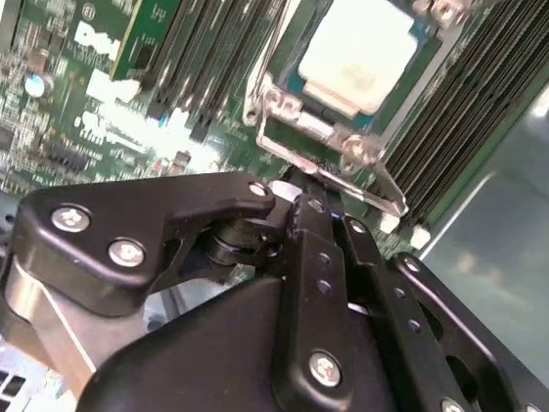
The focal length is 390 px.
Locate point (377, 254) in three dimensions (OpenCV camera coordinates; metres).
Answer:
(0.032, 0.015, 0.119)

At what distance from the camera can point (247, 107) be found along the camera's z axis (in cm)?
18.5

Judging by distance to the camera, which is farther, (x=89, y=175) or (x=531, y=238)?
(x=89, y=175)

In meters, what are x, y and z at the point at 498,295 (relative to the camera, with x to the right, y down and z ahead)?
(0.096, 0.038, 0.163)

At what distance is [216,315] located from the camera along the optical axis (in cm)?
7.1

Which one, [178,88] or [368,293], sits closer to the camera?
[368,293]

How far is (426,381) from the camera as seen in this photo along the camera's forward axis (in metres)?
0.070

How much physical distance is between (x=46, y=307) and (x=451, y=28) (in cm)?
18.6

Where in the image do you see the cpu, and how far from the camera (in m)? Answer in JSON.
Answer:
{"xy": [360, 53], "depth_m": 0.169}

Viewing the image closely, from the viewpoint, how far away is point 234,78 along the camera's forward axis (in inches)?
7.05

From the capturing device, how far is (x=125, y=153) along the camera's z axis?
0.638ft

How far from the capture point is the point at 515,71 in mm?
181

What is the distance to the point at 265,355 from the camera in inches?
2.67

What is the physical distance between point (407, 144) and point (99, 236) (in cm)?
16.4

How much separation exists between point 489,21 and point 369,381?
17.3 centimetres

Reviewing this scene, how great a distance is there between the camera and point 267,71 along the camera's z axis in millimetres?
176

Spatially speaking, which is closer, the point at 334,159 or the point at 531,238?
the point at 531,238

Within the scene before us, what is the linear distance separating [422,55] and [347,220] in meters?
0.093
